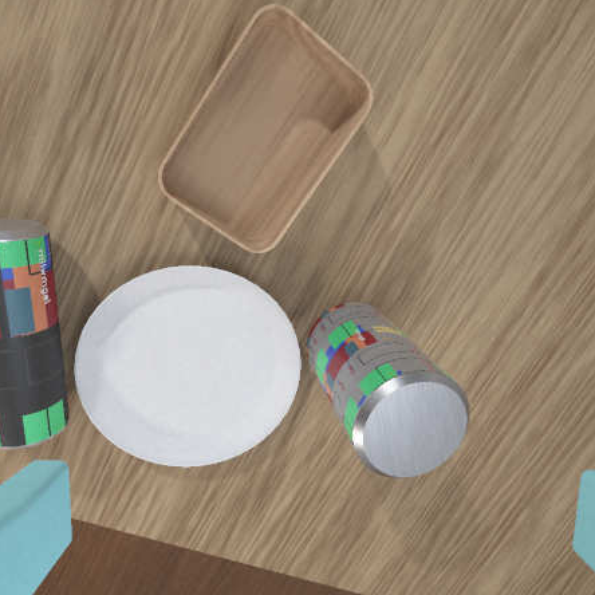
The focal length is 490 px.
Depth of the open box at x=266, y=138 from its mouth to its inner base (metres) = 0.039
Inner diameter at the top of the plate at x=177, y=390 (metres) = 0.151
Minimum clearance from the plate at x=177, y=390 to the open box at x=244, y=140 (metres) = 0.021
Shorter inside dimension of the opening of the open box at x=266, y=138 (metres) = 0.075
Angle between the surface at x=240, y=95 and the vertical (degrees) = 90
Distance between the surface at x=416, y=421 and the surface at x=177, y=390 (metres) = 0.177
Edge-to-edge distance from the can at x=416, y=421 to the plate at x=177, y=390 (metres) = 0.007
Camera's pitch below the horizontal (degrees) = 69
